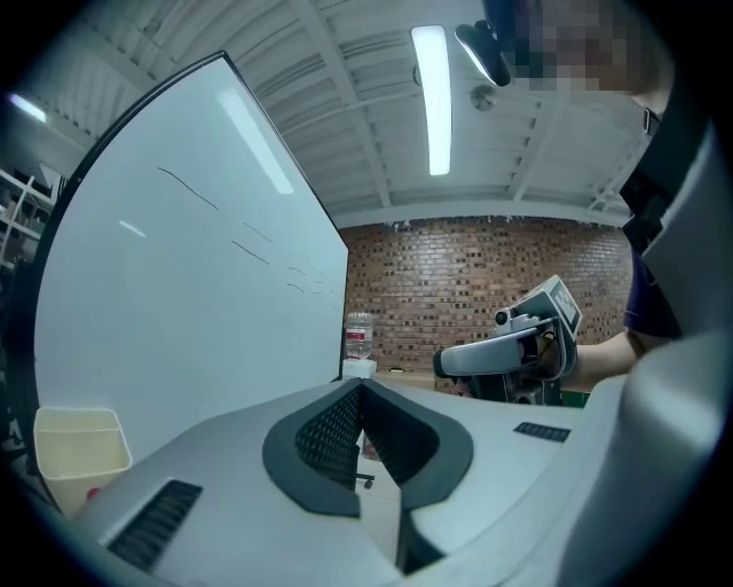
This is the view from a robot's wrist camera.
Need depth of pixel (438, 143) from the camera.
From the lens, pixel (438, 143) is about 1.01 m away.

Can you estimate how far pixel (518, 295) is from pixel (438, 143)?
Pixel (438, 143) and pixel (518, 295) are 1.59 m apart.

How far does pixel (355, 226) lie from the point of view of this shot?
From the lens, pixel (355, 226) is about 2.18 m away.

